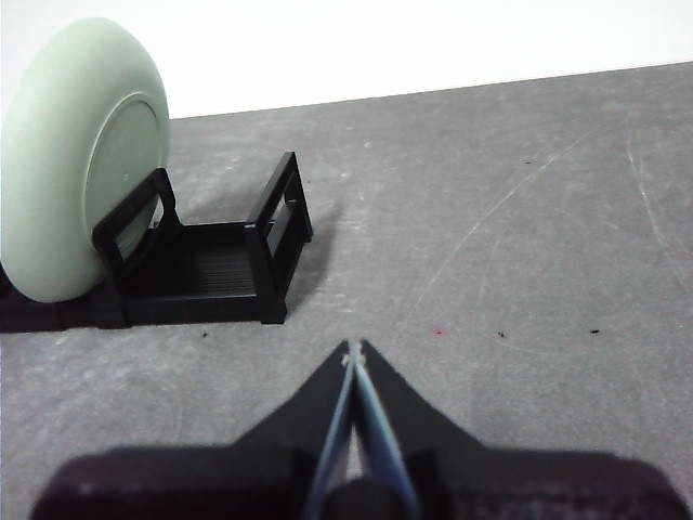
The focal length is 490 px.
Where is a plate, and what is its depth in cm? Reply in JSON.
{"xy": [85, 129], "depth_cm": 28.5}
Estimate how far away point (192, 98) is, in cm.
79.1
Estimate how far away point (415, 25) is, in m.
0.701
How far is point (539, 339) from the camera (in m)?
0.293
